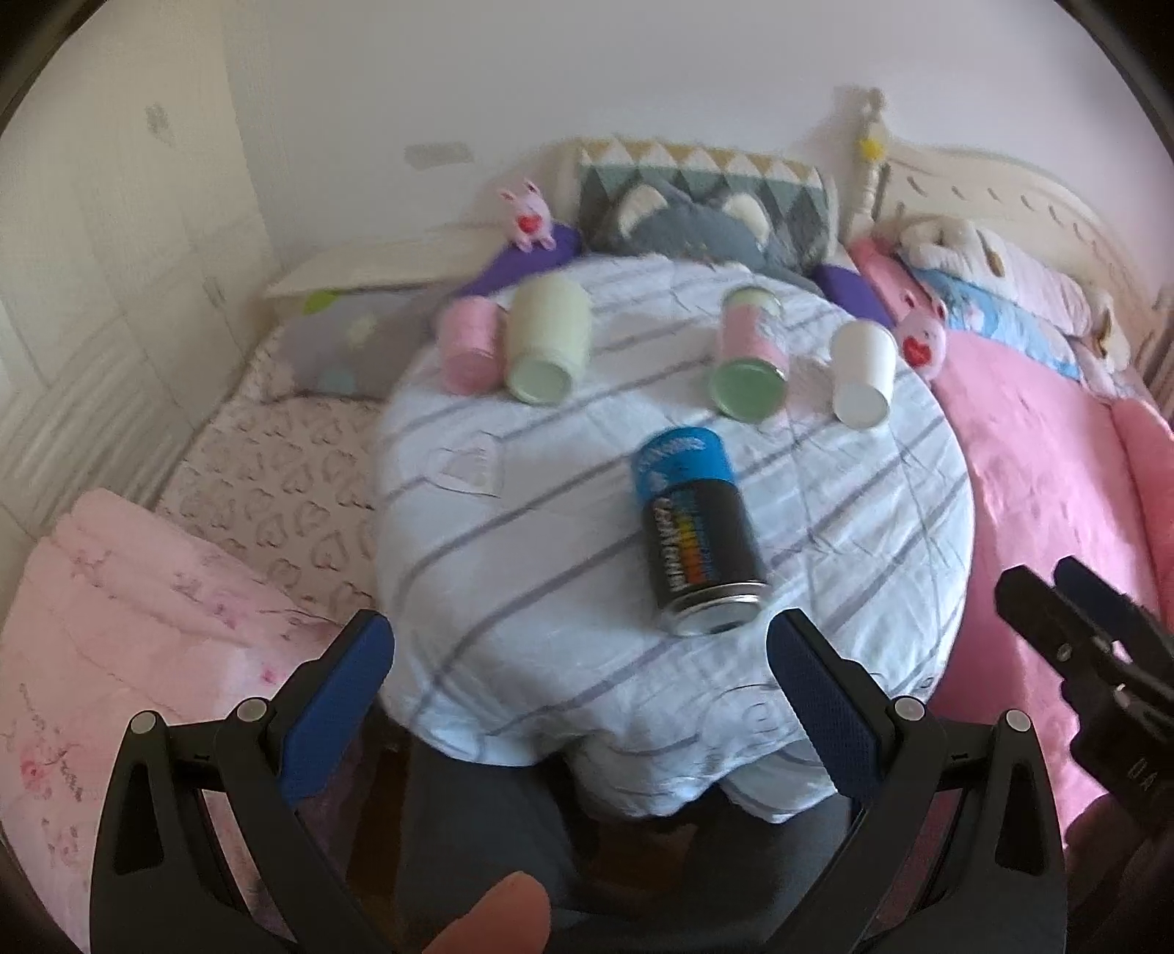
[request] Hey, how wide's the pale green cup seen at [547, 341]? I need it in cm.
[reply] approximately 7.4 centimetres
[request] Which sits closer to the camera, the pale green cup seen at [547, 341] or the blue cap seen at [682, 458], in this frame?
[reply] the blue cap
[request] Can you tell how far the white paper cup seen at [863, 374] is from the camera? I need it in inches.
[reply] approximately 12.5 inches
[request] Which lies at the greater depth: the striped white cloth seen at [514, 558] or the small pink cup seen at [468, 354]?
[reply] the small pink cup
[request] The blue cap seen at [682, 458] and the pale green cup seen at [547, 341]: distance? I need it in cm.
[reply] approximately 15.5 centimetres
